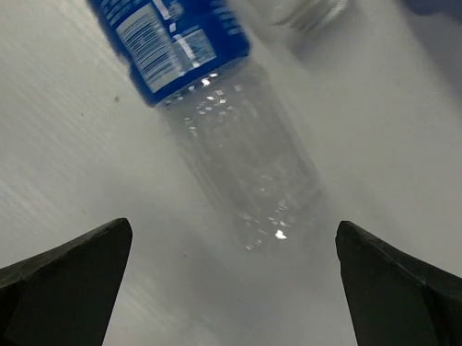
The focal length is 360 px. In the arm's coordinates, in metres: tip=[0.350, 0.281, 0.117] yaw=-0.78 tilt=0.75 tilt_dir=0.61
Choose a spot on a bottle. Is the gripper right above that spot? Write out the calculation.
Bottle: at (167, 18)
Spot straight below the gripper: (215, 192)
Offset right in the picture ≈ -0.026 m
Offset up in the picture ≈ 0.090 m
Picture right, in the arm's axes = (cos(yaw), sin(yaw)) = (cos(-0.78), sin(-0.78)) = (0.711, -0.703)
Picture up, in the arm's axes = (-sin(yaw), cos(yaw)) = (0.703, 0.711)
Move = offset right · picture right + offset up · picture up = -0.026 · (0.711, -0.703) + 0.090 · (0.703, 0.711) = (0.045, 0.082) m
New position = tip + move = (0.350, 0.281) + (0.045, 0.082) = (0.395, 0.363) m
Length of the move = √(0.045² + 0.082²) = 0.094 m
Lined up (within 0.02 m)? 0.094 ≥ 0.02, so no
